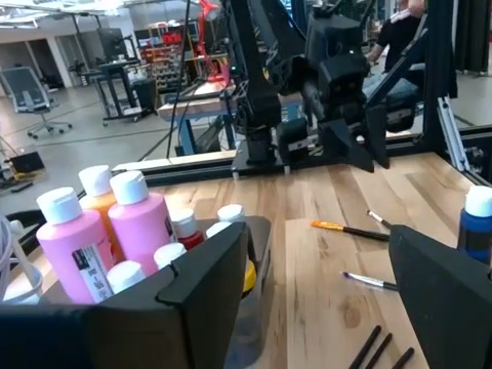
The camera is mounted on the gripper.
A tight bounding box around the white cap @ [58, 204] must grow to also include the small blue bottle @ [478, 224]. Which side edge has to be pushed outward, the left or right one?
Right

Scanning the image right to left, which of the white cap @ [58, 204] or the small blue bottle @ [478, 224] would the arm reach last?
The white cap

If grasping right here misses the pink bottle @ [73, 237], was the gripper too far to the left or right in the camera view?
Right

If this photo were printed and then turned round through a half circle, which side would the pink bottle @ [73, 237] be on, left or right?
Right

